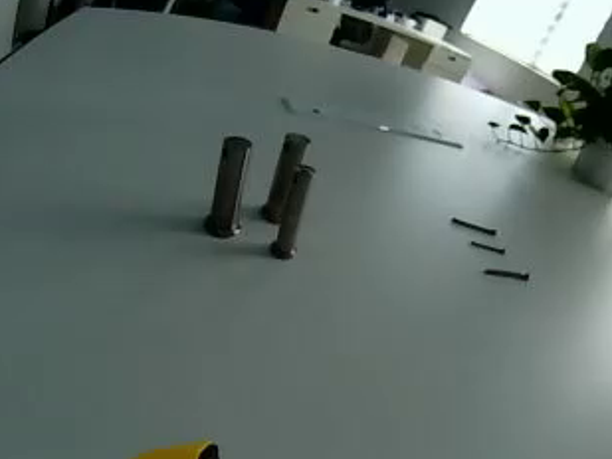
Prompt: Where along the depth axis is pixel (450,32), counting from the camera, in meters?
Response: Pixel (450,32) sits about 4.010 m away.

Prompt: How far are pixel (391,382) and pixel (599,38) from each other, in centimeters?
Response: It comes to 323.4 cm.

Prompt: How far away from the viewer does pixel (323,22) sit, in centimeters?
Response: Maybe 283.6 cm.

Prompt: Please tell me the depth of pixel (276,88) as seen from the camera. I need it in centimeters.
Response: About 59.5 cm from the camera.

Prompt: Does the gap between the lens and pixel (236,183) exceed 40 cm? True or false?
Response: false

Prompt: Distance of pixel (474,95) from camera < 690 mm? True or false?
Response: false

